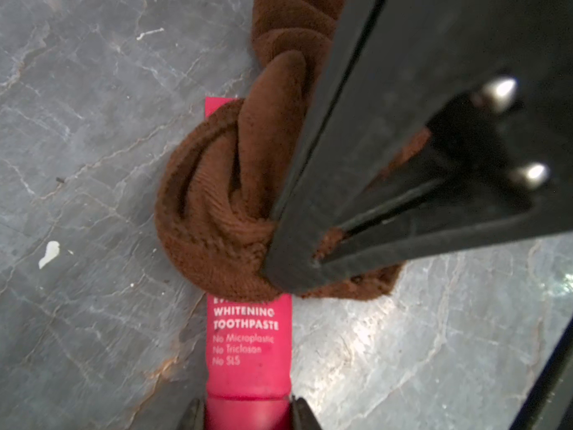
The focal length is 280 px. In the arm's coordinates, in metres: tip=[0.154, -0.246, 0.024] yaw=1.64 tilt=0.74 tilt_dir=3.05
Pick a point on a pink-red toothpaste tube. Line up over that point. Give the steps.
Pink-red toothpaste tube: pixel (248, 345)
Where the gripper would land: (239, 397)
Error right in the picture ≈ -0.002 m
Error up in the picture ≈ 0.020 m
Picture right, in the arm's axes = (cos(yaw), sin(yaw)) = (cos(1.64), sin(1.64)) = (-0.069, 0.998)
Picture up, in the arm's axes = (-sin(yaw), cos(yaw)) = (-0.998, -0.069)
Move = error right * picture right + error up * picture up = -0.002 * (-0.069, 0.998) + 0.020 * (-0.998, -0.069) = (-0.020, -0.003) m
Goal = tip + move = (0.154, -0.246) + (-0.020, -0.003) = (0.134, -0.249) m
Distance to move = sqrt((-0.020)^2 + (-0.003)^2) = 0.02022 m
Lined up before the move (within 0.02 m)? 0.02022 >= 0.02, so no
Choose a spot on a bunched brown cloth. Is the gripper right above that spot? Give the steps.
Bunched brown cloth: pixel (217, 208)
Where the gripper would land: (239, 397)
Error right in the picture ≈ -0.012 m
Error up in the picture ≈ 0.058 m
Picture right, in the arm's axes = (cos(yaw), sin(yaw)) = (cos(1.64), sin(1.64)) = (-0.069, 0.998)
Picture up, in the arm's axes = (-sin(yaw), cos(yaw)) = (-0.998, -0.069)
Move = error right * picture right + error up * picture up = -0.012 * (-0.069, 0.998) + 0.058 * (-0.998, -0.069) = (-0.057, -0.016) m
Goal = tip + move = (0.154, -0.246) + (-0.057, -0.016) = (0.097, -0.262) m
Distance to move = sqrt((-0.057)^2 + (-0.016)^2) = 0.059 m
Lined up (within 0.02 m)? 0.059 >= 0.02, so no
